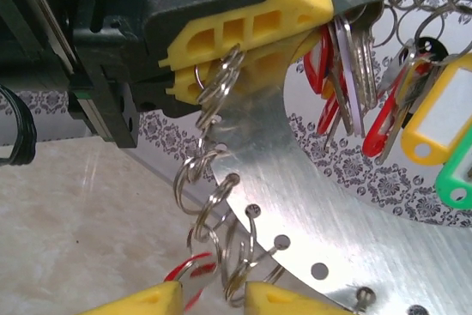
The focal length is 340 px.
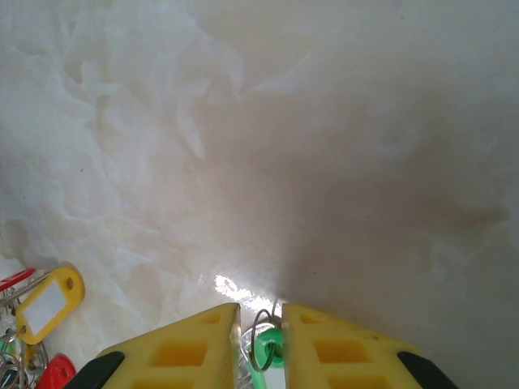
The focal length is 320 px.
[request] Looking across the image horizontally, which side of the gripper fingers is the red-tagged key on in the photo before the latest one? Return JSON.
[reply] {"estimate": "right"}
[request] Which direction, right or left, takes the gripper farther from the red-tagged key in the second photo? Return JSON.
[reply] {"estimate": "right"}
